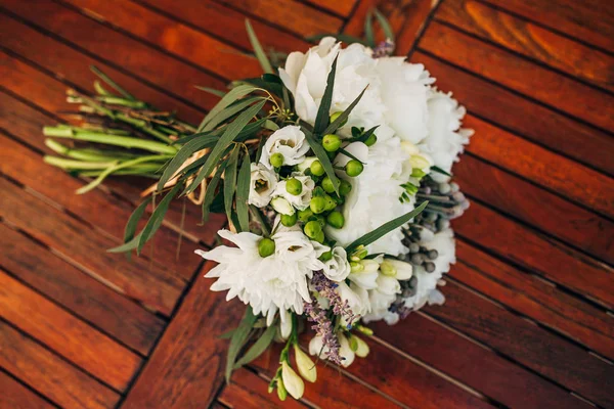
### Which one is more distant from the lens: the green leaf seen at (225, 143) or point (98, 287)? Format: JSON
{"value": "point (98, 287)"}

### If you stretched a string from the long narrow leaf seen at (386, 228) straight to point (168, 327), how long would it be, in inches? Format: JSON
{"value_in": 13.9}

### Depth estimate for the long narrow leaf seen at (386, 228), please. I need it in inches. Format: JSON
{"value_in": 21.8}

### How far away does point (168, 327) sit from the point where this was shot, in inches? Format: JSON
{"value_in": 30.7}

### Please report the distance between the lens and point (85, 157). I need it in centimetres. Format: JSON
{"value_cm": 82.6}

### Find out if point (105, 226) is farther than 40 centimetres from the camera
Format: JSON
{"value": true}

